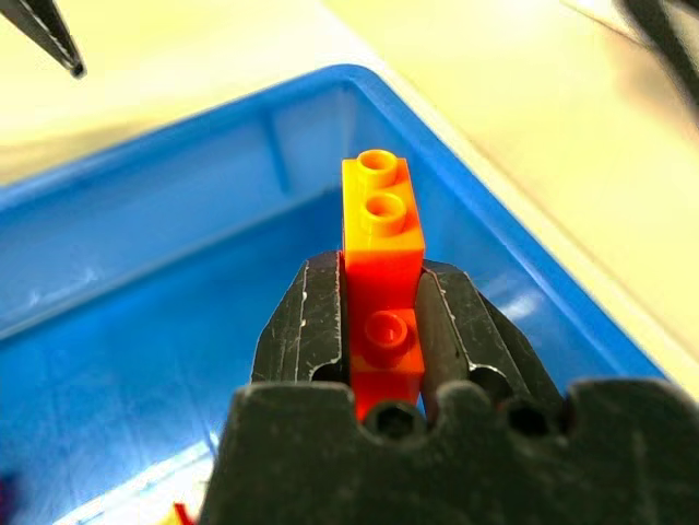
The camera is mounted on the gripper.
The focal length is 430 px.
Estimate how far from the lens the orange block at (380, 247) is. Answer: roughly 3.5 in
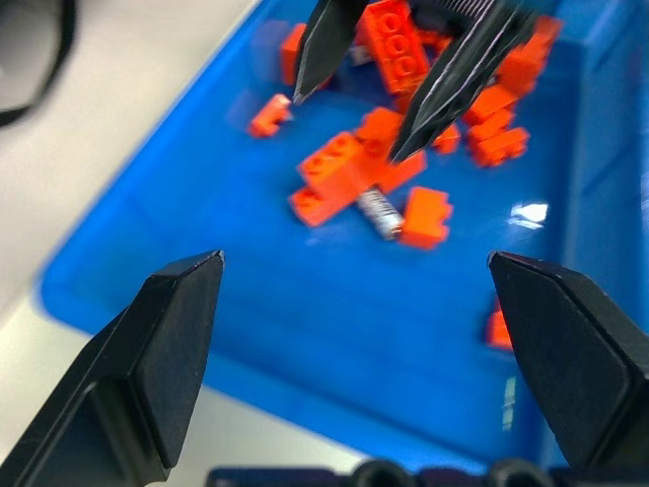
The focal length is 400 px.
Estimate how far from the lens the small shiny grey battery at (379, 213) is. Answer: roughly 8.6 in
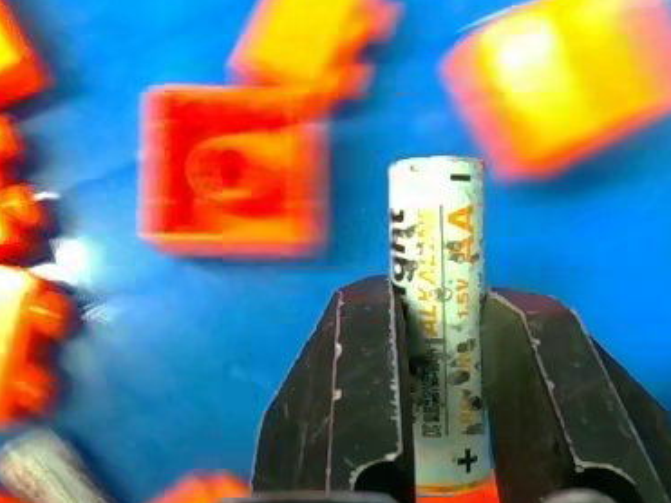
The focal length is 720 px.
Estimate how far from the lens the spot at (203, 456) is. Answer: roughly 6.4 in
